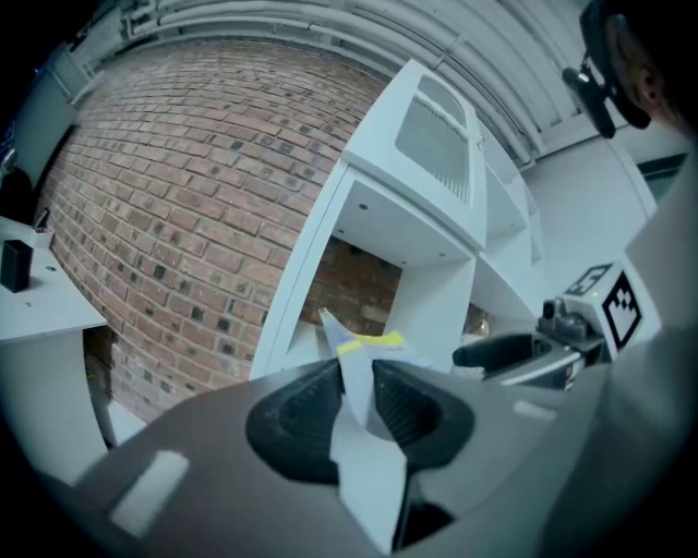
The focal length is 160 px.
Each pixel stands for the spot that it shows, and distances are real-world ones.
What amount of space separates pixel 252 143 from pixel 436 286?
0.719m

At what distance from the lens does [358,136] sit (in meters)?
0.183

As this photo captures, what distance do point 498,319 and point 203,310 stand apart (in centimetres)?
126.4

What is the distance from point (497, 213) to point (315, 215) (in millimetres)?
697

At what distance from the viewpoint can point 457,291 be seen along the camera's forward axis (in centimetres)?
28.5

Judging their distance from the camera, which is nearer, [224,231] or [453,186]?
[453,186]

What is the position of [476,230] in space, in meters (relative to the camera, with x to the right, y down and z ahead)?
(0.229, -0.088, 0.256)

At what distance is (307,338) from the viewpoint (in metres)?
0.265

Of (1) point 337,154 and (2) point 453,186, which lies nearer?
(2) point 453,186

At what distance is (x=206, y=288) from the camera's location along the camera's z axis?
37.4cm

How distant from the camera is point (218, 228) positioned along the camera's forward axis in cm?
38.9

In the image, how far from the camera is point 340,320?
19.52 inches

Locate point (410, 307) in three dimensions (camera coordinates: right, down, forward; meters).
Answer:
(0.144, 0.074, 0.390)

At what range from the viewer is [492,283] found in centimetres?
37.4

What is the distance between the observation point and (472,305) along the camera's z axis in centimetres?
71.2

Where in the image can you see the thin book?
[365, 348]

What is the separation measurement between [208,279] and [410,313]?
0.551 m
